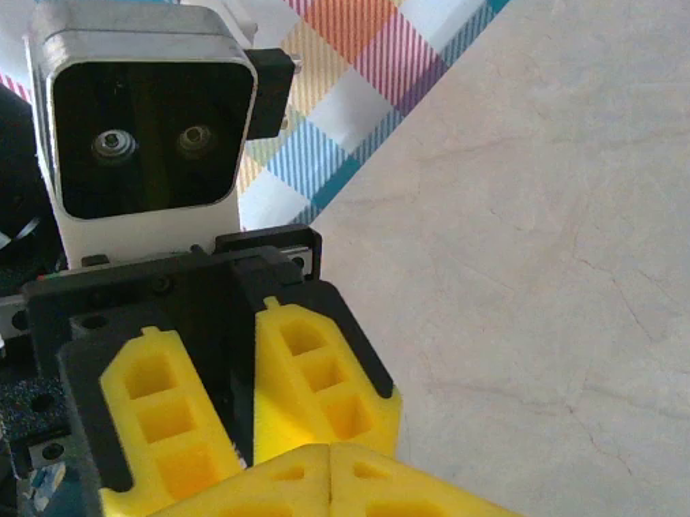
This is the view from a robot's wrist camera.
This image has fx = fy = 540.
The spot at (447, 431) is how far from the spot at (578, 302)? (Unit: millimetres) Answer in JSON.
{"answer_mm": 138}
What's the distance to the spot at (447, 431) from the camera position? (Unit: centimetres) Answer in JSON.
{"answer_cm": 41.6}
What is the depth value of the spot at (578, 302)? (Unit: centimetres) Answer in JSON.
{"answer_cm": 39.3}
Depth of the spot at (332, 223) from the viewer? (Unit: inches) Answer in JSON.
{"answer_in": 26.9}
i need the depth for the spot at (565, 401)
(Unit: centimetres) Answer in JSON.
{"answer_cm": 36.3}
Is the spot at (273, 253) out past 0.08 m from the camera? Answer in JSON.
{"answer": true}
